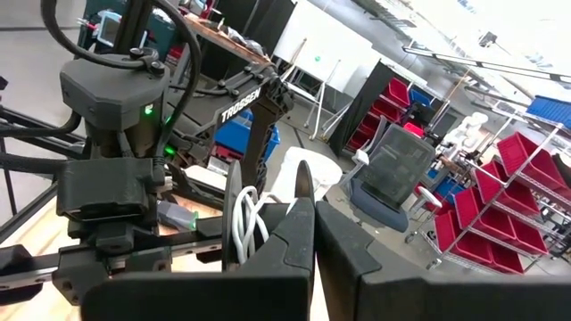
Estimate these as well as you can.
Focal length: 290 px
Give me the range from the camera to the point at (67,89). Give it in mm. About 210 millimeters.
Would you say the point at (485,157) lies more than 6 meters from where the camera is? No.
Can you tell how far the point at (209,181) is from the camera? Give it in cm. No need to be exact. About 85 centimeters.
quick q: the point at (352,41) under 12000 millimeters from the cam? Yes.
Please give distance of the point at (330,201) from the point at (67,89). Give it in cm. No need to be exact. About 301 centimeters.
